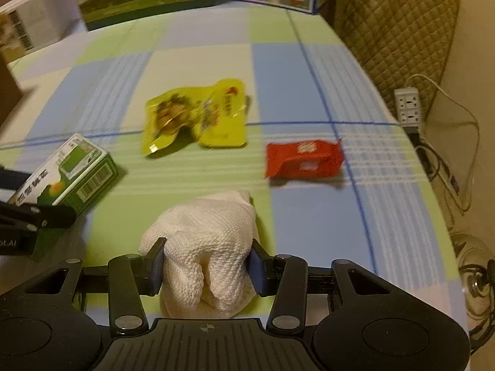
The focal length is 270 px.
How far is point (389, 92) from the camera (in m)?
0.602
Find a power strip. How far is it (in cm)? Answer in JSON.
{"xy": [407, 106], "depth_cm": 56.4}
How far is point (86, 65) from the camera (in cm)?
37.5
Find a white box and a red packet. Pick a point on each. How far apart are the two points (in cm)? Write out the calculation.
White box: pixel (27, 22), depth ≈ 40.3 cm
Red packet: pixel (303, 160), depth ≈ 19.7 cm
Offset in the image plane ≈ 56.2 cm
Depth offset = 40.3 − 19.7 = 20.6 cm
Distance = √(offset in the image plane² + depth offset²) = √(56.2² + 20.6²) = 59.9 cm
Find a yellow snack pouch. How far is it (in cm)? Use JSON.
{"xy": [196, 119], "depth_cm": 24.9}
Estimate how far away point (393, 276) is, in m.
0.157
